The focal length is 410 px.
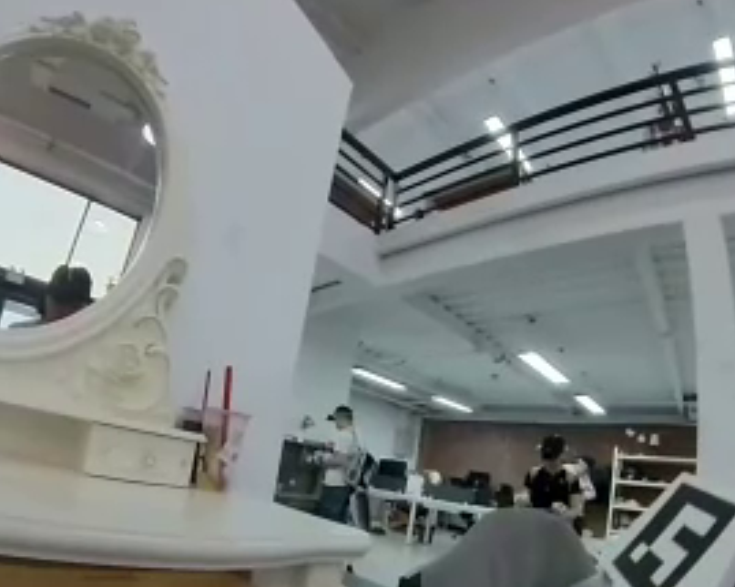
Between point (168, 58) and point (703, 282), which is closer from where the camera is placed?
point (168, 58)

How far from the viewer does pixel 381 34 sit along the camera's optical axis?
15.501ft

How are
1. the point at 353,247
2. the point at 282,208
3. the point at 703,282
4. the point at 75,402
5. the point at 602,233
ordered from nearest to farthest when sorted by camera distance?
the point at 75,402, the point at 282,208, the point at 703,282, the point at 602,233, the point at 353,247

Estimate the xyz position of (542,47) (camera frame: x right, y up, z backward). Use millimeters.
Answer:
(1602, 2329, -3630)

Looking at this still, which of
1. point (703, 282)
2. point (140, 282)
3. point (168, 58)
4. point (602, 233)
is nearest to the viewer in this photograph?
point (140, 282)

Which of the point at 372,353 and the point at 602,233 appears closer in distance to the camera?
the point at 602,233

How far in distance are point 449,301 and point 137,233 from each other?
3.56 m

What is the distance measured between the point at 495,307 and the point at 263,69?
3.39m

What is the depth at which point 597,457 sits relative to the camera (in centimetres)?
500.4

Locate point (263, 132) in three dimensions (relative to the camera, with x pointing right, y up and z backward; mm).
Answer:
(-249, 405, -1014)

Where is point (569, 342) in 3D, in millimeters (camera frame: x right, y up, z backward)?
(2188, -462, -4268)

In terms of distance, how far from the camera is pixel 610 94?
3.00m

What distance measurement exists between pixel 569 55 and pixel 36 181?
4328 mm

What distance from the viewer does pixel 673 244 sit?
2.31 metres

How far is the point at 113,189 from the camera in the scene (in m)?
0.74

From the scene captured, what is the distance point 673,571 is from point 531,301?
12.994ft

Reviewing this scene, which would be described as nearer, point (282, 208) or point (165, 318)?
point (165, 318)

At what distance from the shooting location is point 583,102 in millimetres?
3156

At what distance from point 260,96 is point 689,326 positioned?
4.12 meters

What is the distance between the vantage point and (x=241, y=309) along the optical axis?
87.1cm

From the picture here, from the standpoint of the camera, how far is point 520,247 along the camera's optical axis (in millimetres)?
2832

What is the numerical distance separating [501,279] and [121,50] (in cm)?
301.1

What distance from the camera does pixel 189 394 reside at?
2.389ft
